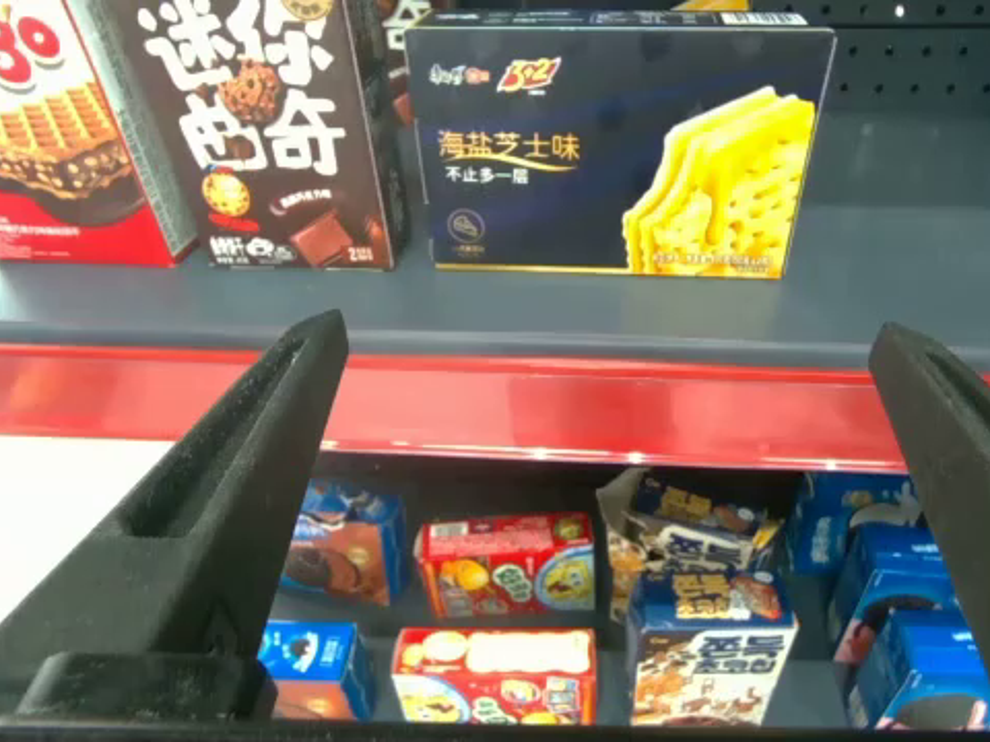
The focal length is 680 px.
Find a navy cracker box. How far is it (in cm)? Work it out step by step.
Location: (615, 143)
Edge pixels: (416, 136), (812, 149)
Size in the image = √((812 − 416)² + (149 − 136)²) = 396 px
Actual size ≈ 15.6 cm
Distance from the camera = focal length × actual size ÷ size in the image = 680 × 15.6 ÷ 396 = 26.8 cm
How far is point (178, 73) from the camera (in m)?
0.261
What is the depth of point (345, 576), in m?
0.584
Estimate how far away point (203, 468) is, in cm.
8.9
